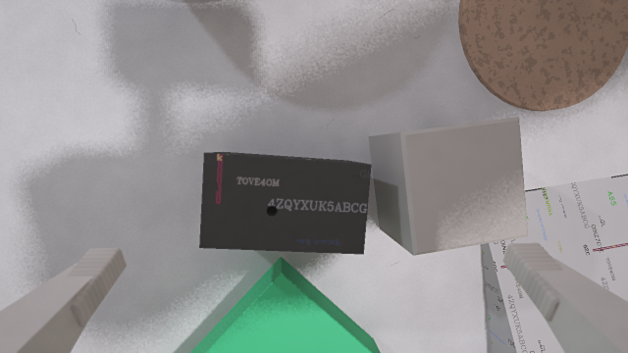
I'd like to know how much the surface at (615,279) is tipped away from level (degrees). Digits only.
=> 16
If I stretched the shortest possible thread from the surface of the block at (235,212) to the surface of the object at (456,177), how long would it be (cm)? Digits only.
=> 1.3
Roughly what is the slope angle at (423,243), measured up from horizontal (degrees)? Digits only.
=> 0
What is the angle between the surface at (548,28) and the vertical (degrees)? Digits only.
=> 90
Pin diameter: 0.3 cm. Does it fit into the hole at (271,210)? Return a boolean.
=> True
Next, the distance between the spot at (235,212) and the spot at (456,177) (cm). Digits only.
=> 9.1
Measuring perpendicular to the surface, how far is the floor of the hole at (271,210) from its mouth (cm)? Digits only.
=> 0.7
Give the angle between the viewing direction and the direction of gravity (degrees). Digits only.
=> 8
